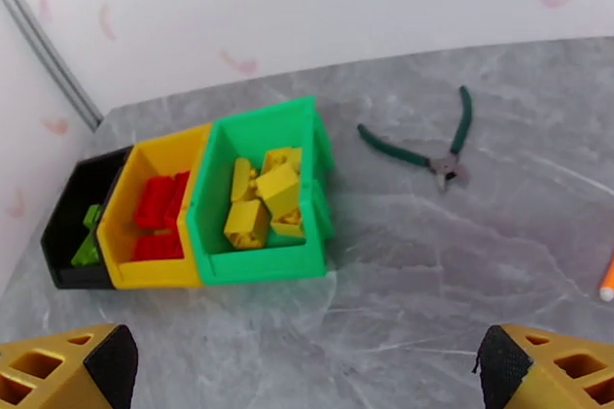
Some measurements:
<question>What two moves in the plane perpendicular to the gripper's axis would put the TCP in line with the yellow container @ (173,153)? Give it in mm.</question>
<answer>161mm to the left and 140mm down.</answer>
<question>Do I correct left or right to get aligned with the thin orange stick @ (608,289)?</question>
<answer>Right.</answer>
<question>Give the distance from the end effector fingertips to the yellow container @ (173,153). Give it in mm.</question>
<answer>429mm.</answer>
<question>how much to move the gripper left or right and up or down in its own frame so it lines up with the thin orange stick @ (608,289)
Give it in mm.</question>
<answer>234mm to the right and 117mm down.</answer>
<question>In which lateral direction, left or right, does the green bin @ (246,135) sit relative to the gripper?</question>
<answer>Left.</answer>
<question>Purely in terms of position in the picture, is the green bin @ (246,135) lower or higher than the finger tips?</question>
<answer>Higher.</answer>
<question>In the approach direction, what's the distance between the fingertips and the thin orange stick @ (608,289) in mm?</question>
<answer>101mm.</answer>
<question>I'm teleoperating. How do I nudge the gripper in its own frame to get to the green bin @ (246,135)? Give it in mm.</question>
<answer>66mm to the left, 109mm down and 357mm forward.</answer>
